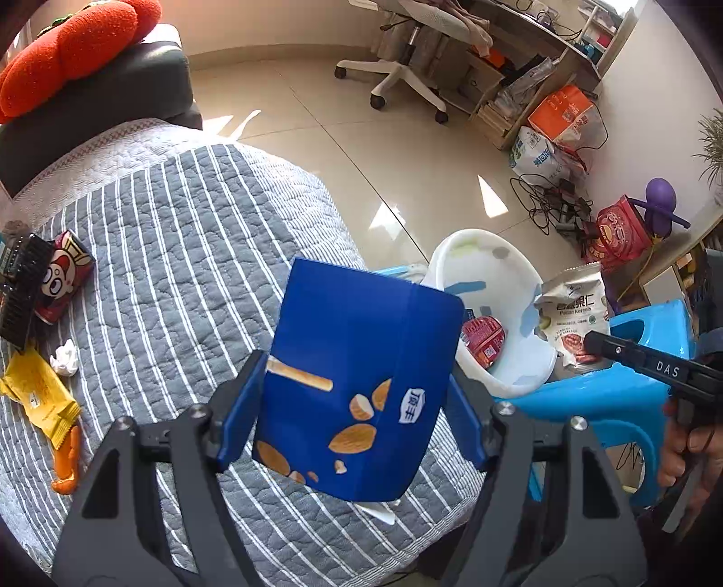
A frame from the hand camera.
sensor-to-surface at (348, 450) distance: 87 mm
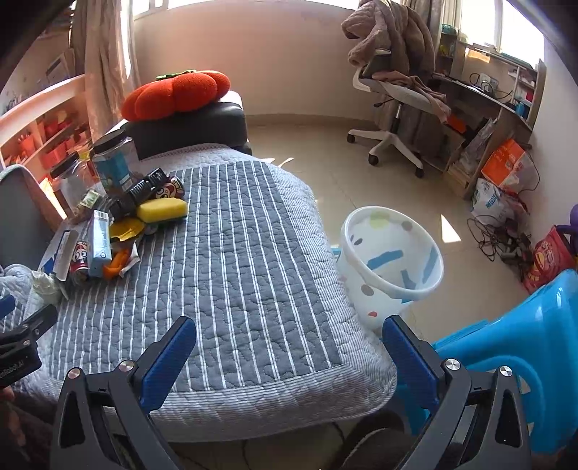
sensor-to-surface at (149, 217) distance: 314 mm
